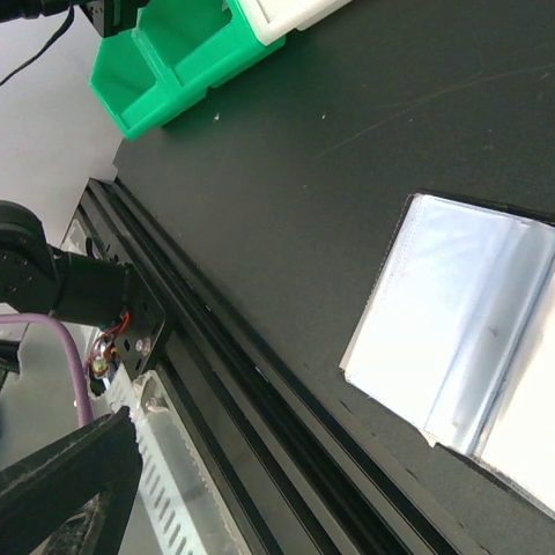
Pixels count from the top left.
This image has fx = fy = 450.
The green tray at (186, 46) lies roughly forty-two centimetres from the fingertips.
